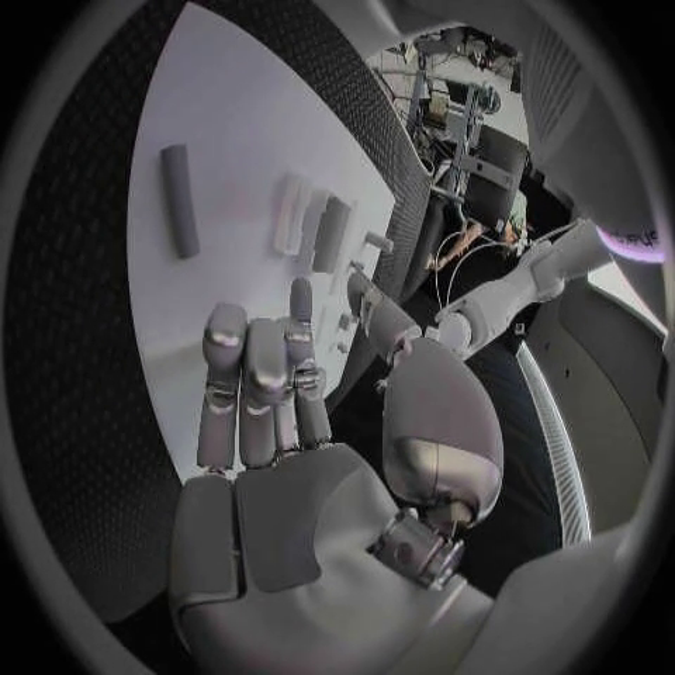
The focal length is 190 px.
The estimated depth of point (232,249) from the camera is 122 millimetres.
The estimated depth of point (252,210) from the camera is 121 millimetres.
From the camera's viewpoint, the farther of point (179,263) and point (348,163) is point (348,163).
In this photo, of point (476,217) and point (315,131), the one closer to the camera is point (315,131).
Point (298,145) lies at roughly 124 millimetres from the camera.
distance from point (348,163) to point (476,217) is roughly 1231 millimetres
